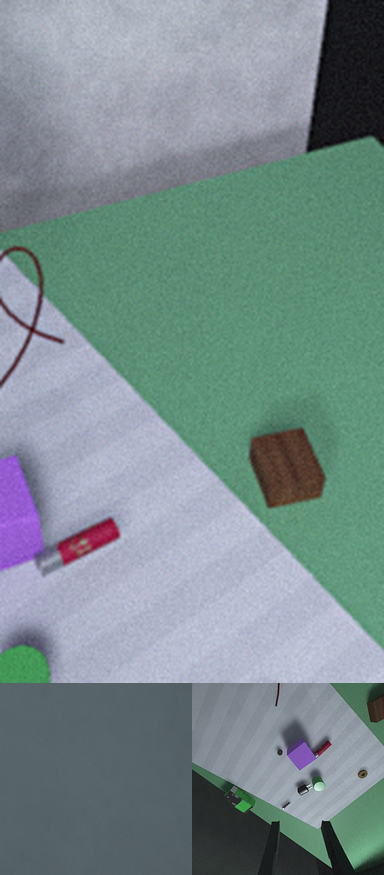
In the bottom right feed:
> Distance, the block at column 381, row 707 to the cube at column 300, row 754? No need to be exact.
229 mm.
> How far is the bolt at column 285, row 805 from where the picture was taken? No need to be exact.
458 mm.
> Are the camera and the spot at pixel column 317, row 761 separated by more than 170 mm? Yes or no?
Yes.
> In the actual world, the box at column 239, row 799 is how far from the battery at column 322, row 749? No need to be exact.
323 mm.
